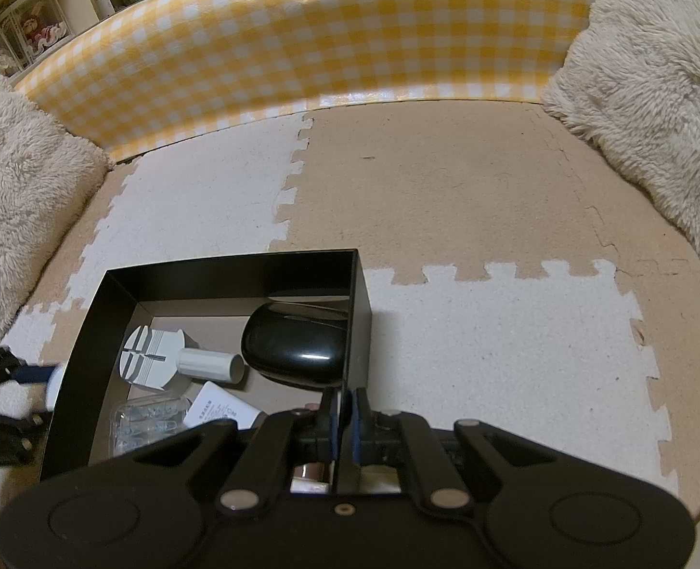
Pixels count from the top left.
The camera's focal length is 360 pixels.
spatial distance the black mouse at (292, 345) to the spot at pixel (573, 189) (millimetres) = 292
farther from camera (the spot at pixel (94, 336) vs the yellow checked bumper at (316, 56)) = yellow checked bumper at (316, 56)
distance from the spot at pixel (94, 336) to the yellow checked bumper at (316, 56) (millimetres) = 380
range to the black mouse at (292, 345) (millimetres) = 208
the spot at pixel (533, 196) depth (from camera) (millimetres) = 289
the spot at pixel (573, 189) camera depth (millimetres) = 289
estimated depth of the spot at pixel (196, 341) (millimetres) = 257
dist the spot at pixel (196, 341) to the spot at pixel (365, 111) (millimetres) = 338
